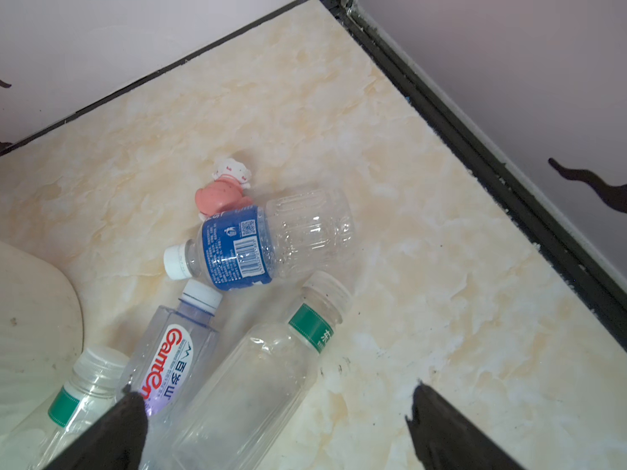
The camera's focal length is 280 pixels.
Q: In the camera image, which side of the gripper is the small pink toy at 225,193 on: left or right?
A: Left
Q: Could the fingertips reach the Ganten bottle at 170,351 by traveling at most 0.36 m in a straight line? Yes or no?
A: Yes
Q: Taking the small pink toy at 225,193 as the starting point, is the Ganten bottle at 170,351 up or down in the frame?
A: Down
